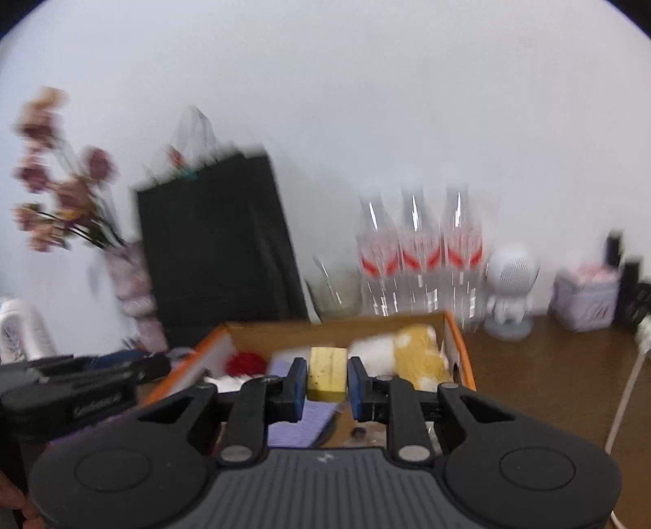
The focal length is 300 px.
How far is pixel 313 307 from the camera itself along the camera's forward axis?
0.516m

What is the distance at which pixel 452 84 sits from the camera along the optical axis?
0.337 m

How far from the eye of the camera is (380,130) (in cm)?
39.4

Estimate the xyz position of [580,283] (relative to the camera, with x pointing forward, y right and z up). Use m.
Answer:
(0.327, 0.368, 0.015)

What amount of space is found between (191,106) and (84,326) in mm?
850

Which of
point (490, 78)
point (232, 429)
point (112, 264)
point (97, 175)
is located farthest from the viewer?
point (112, 264)

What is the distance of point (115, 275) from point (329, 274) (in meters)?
0.417

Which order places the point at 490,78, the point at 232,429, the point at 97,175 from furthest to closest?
the point at 97,175
the point at 490,78
the point at 232,429

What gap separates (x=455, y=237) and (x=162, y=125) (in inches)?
22.57

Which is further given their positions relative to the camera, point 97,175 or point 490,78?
point 97,175

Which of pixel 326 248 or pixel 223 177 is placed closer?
pixel 223 177

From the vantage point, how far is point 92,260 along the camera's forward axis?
0.669 meters

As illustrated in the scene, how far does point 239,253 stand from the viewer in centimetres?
40.6

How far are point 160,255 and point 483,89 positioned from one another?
575 mm

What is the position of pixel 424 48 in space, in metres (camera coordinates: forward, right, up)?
(0.324, 0.143, 0.366)

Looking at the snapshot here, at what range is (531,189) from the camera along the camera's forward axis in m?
0.363

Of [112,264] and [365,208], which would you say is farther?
[112,264]

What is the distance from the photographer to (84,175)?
14.08 inches

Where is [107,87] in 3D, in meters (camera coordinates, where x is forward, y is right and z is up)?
(0.454, -0.538, 0.504)

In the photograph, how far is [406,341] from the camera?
34.0 cm

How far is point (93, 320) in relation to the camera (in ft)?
2.530

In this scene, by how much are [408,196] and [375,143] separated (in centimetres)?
9.5

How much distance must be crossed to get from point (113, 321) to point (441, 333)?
34.00 inches
